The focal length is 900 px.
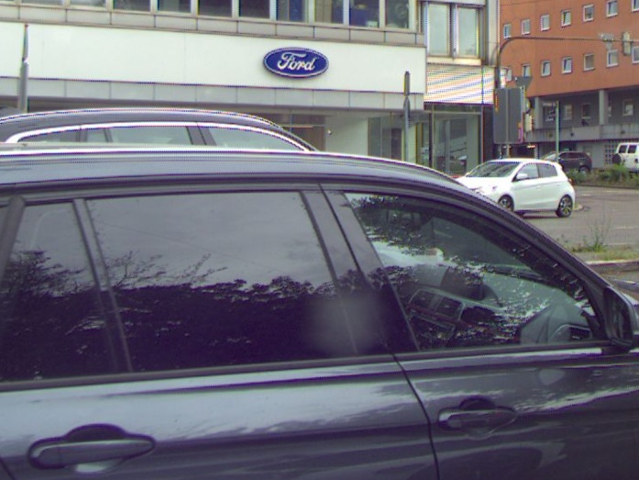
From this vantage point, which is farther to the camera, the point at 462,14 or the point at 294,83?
the point at 462,14

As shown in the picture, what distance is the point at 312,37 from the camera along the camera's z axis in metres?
27.0

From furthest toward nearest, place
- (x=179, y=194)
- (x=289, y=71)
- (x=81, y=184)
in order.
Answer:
1. (x=289, y=71)
2. (x=179, y=194)
3. (x=81, y=184)

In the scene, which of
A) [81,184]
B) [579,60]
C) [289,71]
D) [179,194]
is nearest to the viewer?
[81,184]

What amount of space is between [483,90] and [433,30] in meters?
3.07

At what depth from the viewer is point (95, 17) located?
79.4 feet

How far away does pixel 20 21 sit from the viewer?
803 inches

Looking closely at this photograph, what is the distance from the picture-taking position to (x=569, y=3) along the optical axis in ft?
255

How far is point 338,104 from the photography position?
28.5m

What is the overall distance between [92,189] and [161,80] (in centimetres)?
2395

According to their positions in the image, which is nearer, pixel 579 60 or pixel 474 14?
pixel 474 14

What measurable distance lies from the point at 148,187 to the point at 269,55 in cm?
2482

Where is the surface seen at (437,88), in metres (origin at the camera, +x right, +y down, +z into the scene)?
(4.28, -5.29, 32.79)

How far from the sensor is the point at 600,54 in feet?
245

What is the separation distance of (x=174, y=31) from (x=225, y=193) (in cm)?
2404

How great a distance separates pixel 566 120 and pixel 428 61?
49.1 meters

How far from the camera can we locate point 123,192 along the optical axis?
2.05m

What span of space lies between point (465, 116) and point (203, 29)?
41.5 feet

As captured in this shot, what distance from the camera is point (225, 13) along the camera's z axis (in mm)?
25799

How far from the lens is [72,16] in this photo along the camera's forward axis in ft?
78.6

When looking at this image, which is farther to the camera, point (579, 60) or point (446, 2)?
point (579, 60)

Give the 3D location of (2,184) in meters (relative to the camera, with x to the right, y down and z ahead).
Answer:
(-0.67, -0.11, 1.86)

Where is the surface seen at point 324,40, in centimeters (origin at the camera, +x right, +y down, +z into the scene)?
(12, -583, 2716)
